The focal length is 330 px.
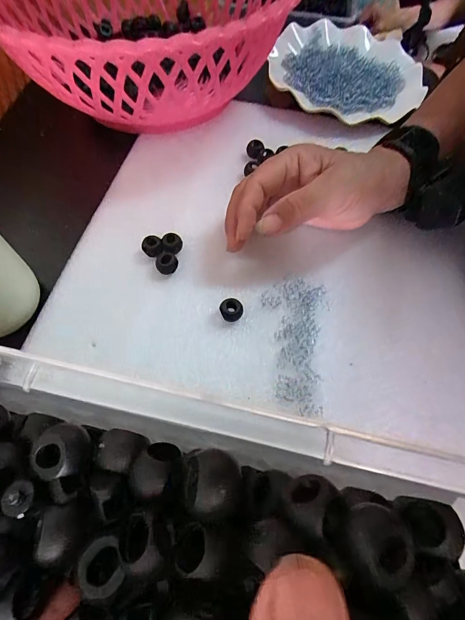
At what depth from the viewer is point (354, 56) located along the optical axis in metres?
0.403

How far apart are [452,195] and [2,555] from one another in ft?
1.085

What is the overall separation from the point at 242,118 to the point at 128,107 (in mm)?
131

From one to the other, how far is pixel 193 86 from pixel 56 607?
1.100 ft

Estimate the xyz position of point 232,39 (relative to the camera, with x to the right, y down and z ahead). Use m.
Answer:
(0.000, -0.203, 0.249)

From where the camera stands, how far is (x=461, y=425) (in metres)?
0.208

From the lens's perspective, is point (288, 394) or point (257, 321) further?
point (257, 321)

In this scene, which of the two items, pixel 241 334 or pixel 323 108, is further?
pixel 323 108

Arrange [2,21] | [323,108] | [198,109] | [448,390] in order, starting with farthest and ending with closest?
[323,108] → [198,109] → [2,21] → [448,390]

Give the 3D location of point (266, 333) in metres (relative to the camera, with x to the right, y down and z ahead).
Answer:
(0.026, 0.018, 0.254)

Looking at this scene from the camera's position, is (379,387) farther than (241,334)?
No

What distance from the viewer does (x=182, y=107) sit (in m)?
0.317

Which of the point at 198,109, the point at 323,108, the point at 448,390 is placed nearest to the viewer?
the point at 448,390

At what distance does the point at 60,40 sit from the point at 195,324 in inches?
8.91

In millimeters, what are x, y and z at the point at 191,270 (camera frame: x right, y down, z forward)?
(-35, -33, 281)

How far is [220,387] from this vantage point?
0.237 metres

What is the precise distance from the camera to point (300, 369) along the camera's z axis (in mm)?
239

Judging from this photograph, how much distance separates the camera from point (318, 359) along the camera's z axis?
242 millimetres

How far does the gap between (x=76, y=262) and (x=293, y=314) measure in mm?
182

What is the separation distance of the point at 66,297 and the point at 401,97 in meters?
0.419

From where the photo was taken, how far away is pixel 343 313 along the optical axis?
257 mm

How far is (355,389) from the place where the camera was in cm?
22.9

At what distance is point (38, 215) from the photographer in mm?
508
